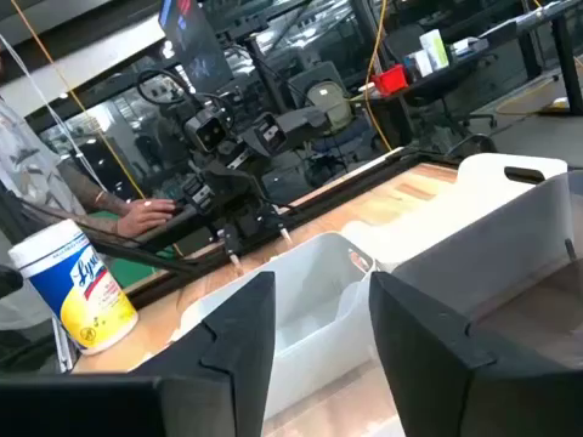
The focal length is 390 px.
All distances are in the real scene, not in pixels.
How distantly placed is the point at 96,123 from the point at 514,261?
11.970 ft

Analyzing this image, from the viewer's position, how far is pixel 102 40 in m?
3.039

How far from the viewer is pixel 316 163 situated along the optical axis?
3.137 m

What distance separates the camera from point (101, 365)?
0.595m

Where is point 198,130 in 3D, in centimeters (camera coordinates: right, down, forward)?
(-13.8, -13.1, 58.8)

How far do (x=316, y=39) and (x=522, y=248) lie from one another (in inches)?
143.40

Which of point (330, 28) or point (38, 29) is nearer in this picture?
point (38, 29)

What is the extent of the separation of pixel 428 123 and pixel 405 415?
3.559m

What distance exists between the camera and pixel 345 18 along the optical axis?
3578 mm

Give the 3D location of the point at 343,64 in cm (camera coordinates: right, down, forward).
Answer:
(47.8, -142.5, 365.7)

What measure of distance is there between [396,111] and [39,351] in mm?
2623

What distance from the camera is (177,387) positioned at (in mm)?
38

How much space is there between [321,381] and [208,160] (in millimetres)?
378

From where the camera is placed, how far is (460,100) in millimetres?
3768

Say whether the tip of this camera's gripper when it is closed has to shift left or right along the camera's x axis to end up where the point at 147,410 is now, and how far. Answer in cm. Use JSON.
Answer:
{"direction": "left", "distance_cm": 2.4}

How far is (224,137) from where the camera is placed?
24.11 inches

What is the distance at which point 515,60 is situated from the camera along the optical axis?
389.6 centimetres

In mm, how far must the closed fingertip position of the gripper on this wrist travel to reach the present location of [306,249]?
363

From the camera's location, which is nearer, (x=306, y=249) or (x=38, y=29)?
(x=306, y=249)

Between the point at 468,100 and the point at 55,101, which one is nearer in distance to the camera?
the point at 55,101

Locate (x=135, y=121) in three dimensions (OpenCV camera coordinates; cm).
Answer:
(-136.5, -84.6, 344.5)

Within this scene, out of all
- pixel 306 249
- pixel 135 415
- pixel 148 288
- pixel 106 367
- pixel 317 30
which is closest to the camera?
pixel 135 415

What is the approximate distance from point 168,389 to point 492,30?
3013 mm

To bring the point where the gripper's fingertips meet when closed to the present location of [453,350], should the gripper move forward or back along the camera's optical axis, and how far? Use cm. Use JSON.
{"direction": "back", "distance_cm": 4.6}

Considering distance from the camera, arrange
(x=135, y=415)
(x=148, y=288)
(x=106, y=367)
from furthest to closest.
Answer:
(x=148, y=288)
(x=106, y=367)
(x=135, y=415)

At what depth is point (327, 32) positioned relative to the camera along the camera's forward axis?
3.585 m

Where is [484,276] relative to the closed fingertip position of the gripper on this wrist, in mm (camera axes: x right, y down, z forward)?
(155, 31, 229)
